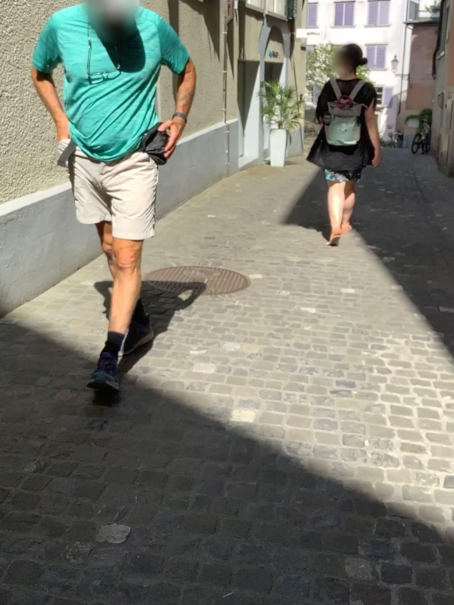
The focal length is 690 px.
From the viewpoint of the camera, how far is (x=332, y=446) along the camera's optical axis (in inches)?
102

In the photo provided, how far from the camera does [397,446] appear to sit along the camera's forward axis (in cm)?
260

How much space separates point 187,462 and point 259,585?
64 centimetres

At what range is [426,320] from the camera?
12.9 ft

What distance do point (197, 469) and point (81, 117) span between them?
1.47 m

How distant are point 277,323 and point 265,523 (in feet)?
5.74

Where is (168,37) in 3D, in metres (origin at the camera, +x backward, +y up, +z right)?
(-2.87, 1.12, -0.25)

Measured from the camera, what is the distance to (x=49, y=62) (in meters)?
2.91

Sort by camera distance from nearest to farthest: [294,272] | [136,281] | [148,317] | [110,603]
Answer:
[110,603]
[136,281]
[148,317]
[294,272]

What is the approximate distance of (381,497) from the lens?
2.29 meters

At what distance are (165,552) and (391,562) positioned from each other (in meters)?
0.64

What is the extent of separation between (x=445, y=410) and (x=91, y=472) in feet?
4.82

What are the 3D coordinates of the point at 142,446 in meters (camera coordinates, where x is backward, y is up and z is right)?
(-2.55, -0.52, -0.30)

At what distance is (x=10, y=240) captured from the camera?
3.73 metres

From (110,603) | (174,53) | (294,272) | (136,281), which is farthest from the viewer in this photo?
(294,272)

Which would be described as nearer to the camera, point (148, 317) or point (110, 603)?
point (110, 603)

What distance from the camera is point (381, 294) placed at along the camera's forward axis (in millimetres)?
4327

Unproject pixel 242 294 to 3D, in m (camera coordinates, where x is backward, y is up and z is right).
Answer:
(-4.25, 0.05, 0.10)

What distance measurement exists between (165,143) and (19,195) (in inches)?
48.8

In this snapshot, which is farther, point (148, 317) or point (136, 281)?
point (148, 317)

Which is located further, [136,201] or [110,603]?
[136,201]

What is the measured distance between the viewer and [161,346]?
3.44 m

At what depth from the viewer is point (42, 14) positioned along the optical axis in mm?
3926
